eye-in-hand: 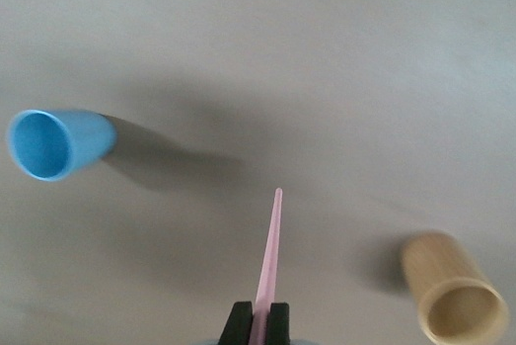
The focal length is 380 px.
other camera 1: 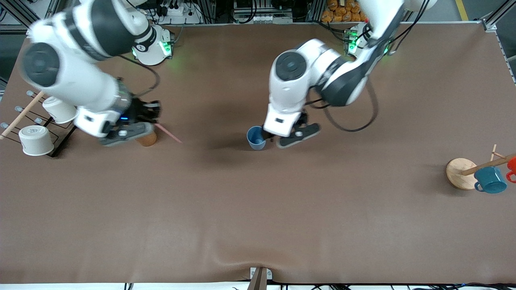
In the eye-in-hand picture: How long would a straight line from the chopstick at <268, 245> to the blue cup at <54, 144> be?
15.7 inches

